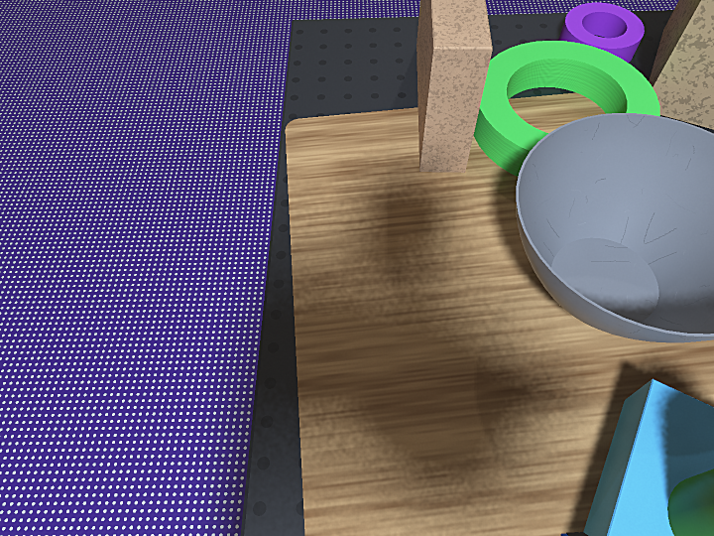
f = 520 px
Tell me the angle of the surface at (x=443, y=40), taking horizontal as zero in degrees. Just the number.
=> 0
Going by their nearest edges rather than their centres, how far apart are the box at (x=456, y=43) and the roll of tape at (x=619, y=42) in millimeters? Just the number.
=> 80
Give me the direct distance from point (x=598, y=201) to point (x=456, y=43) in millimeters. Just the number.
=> 120
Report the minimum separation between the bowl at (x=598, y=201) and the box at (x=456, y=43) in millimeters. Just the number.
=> 44
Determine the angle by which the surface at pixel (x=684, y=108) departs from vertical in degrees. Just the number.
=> 0
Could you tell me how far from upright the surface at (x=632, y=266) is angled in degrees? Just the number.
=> 90
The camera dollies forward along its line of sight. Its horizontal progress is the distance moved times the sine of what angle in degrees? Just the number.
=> 32
